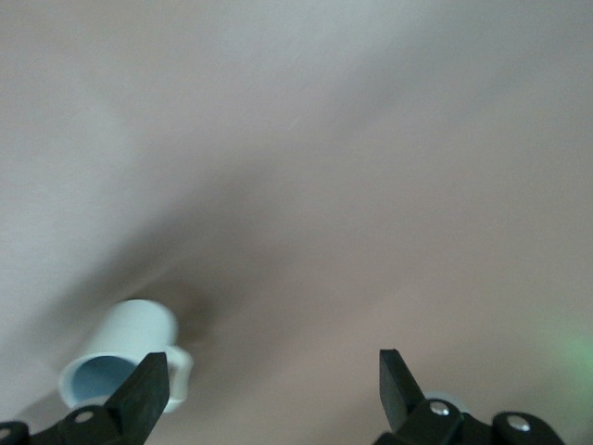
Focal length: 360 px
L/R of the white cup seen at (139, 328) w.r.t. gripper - left
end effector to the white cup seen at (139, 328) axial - 7 inches
